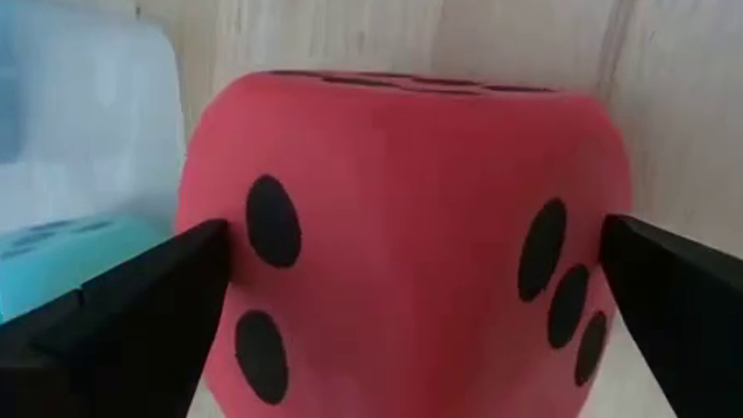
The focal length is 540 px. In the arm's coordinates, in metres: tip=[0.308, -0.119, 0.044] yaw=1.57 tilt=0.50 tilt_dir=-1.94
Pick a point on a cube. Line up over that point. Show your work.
Cube: pixel (409, 254)
Spot straight below the gripper: (412, 234)
Offset right in the picture ≈ 0.010 m
Offset up in the picture ≈ 0.008 m (as if seen from straight overhead; perspective puts the point's pixel below the landing spot)
Picture right, in the arm's axes = (cos(yaw), sin(yaw)) = (cos(1.57), sin(1.57)) = (0.001, 1.000)
Picture up, in the arm's axes = (-sin(yaw), cos(yaw)) = (-1.000, 0.001)
Move = offset right × picture right + offset up × picture up = 0.010 × (0.001, 1.000) + 0.008 × (-1.000, 0.001) = (-0.008, 0.010) m
Target = tip + move = (0.308, -0.119) + (-0.008, 0.010) = (0.300, -0.109) m
Distance to move = √((-0.008)² + 0.010²) = 0.013 m
Lined up before the move (within 0.02 m)? 0.013 < 0.02, so yes
